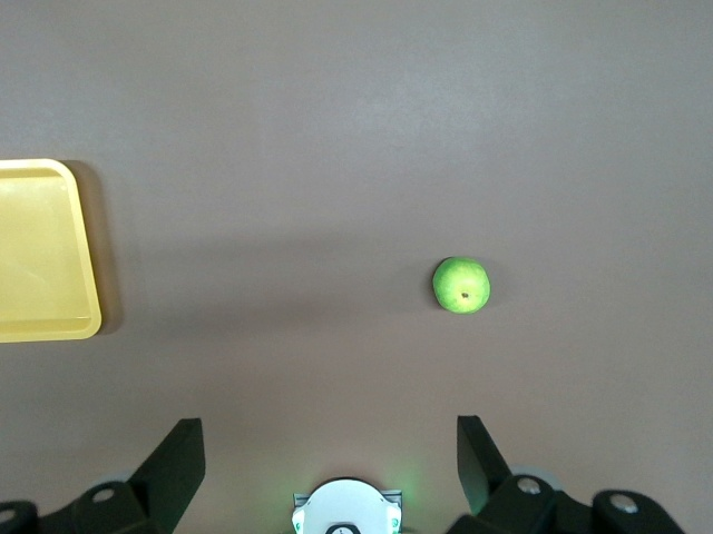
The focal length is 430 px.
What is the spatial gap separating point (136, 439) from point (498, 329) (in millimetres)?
625

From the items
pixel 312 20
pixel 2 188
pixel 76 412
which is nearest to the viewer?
pixel 312 20

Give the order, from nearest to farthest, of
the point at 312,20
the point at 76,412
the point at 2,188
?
the point at 312,20 < the point at 2,188 < the point at 76,412

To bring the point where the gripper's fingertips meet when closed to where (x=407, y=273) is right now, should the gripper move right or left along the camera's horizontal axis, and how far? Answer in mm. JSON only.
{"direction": "right", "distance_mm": 83}

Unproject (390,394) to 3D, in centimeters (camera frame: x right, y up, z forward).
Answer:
(5.1, -20.4, 69.8)

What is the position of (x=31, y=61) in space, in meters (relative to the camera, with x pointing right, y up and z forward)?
(-0.442, 0.280, 0.578)

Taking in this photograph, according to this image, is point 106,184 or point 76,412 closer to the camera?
point 106,184

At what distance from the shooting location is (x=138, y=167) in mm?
611

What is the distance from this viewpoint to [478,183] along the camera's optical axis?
616mm

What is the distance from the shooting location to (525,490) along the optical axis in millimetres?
102

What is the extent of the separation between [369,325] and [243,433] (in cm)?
28.4

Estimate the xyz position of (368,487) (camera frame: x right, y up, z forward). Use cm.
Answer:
(1.6, -37.3, 72.9)

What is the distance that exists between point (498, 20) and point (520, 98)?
104 mm

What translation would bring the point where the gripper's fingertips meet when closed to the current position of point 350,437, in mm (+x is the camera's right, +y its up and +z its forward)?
(-4, -223, 554)

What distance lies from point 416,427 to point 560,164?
467 millimetres

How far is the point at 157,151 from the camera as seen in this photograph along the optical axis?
606 millimetres

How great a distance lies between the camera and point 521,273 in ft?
2.13

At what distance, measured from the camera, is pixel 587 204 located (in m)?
0.62

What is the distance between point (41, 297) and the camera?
25.83 inches

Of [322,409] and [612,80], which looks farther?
[322,409]

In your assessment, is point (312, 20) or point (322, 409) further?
point (322, 409)

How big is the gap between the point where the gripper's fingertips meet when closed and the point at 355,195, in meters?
0.49

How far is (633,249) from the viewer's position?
63.9 cm

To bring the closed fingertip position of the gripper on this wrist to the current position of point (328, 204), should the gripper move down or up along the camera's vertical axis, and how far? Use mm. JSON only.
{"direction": "up", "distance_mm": 153}

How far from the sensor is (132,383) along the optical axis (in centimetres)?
69.5

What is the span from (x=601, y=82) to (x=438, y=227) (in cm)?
29.2

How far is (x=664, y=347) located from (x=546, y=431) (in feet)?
0.75
